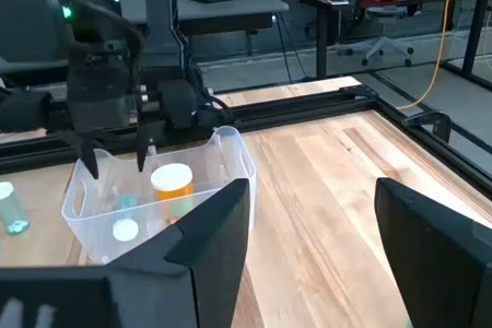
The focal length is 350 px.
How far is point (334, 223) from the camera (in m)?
0.421
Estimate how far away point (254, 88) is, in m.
3.022
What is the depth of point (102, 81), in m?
0.306
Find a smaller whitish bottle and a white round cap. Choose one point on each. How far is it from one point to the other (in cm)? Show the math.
Smaller whitish bottle: pixel (0, 195), depth ≈ 39.4 cm
White round cap: pixel (171, 178), depth ≈ 39.8 cm
Difference across the image ≈ 19.4 cm
Depth difference = 39.8 - 39.4 = 0.4 cm
Distance = √(difference across the image² + depth difference²) = √(19.4² + 0.4²) = 19.4 cm
